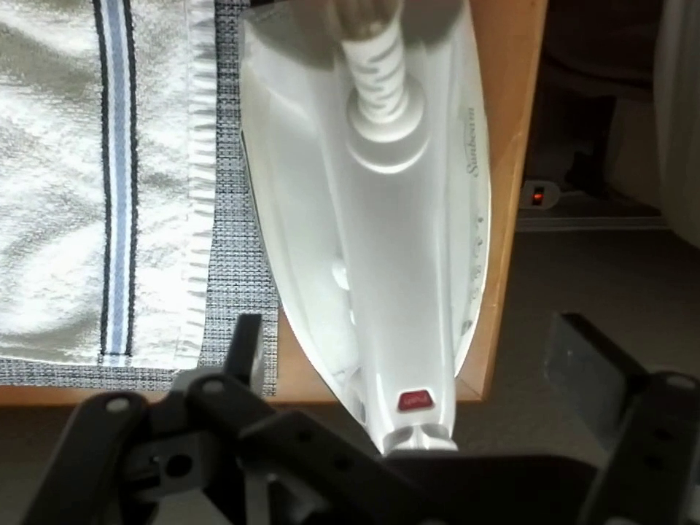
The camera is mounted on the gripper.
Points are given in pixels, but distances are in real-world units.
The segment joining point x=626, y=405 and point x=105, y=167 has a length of 247 millimetres.
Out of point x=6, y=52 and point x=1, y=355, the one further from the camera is point x=1, y=355.
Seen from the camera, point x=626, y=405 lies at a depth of 128 millimetres.
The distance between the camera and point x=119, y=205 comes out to 274 millimetres.
